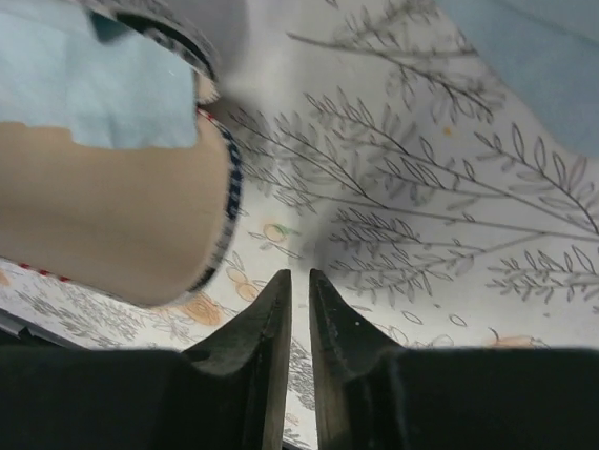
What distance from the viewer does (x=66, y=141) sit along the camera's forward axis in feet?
0.480

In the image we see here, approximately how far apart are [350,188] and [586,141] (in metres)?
0.059

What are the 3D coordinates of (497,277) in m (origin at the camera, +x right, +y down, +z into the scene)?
(0.058, 0.015, 0.119)

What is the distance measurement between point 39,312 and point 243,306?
0.991 feet

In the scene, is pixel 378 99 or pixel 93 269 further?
pixel 93 269

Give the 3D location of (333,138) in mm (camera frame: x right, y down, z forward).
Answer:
(10, -24, 115)

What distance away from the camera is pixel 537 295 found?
117mm

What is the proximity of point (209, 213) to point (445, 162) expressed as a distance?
68 mm

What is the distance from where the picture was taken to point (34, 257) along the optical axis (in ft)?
0.439

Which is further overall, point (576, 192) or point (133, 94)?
point (133, 94)

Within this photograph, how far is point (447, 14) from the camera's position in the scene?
3.38 inches

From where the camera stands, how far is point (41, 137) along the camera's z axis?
0.148m

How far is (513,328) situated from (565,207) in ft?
0.155

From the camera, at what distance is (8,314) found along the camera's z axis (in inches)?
15.22

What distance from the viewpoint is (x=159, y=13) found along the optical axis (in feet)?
0.283

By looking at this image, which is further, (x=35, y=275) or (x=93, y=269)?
(x=35, y=275)

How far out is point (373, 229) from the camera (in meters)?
0.129

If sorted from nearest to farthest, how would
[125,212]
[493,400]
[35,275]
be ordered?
[493,400]
[125,212]
[35,275]

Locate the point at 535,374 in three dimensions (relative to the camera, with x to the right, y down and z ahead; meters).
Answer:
(0.018, 0.012, 0.031)

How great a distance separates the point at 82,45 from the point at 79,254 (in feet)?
0.211

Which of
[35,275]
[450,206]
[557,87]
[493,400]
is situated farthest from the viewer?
[35,275]

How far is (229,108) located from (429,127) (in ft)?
0.194

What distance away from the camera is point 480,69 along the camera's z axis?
0.292 ft
